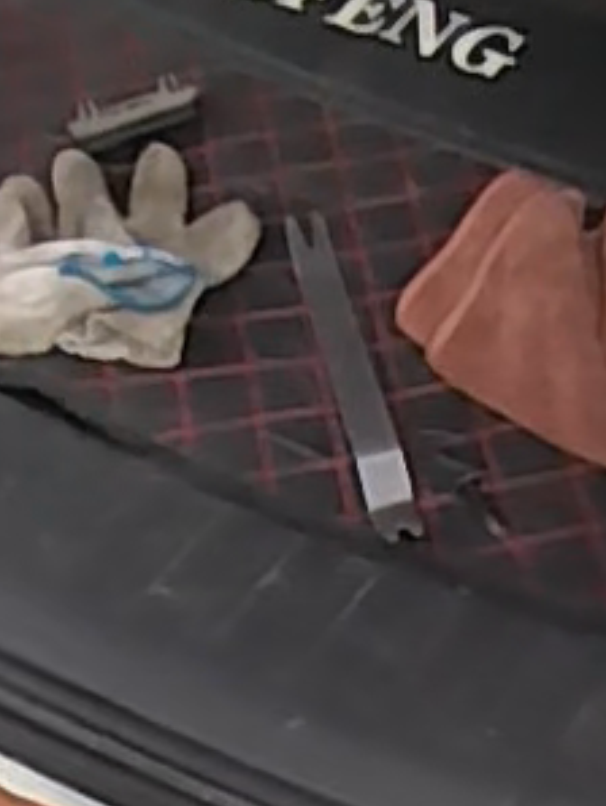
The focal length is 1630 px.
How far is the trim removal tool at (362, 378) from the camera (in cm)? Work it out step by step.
Edges: (306, 217), (401, 539)
Physical span across the view ≈ 16.8 cm
Apparent span = √((401 − 306)² + (539 − 217)²) = 336 px
Depth = focal length × physical span / apparent span = 1630 × 16.8 / 336 = 81.5 cm
